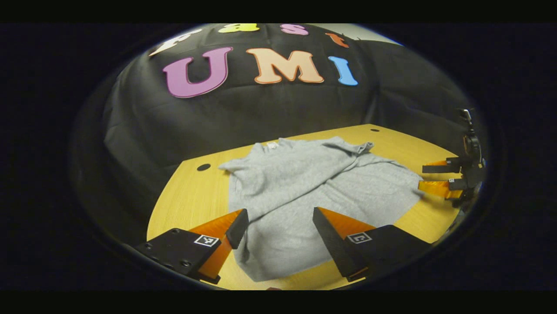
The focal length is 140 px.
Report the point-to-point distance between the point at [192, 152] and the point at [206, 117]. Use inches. 7.9 inches
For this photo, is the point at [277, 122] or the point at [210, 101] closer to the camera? the point at [210, 101]
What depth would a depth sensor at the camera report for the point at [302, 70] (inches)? 22.1 inches
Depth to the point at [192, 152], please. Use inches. 22.6 inches
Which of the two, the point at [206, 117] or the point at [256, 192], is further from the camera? the point at [206, 117]
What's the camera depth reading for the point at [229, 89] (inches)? 20.6 inches
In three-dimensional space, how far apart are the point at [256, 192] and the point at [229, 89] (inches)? 20.7 inches
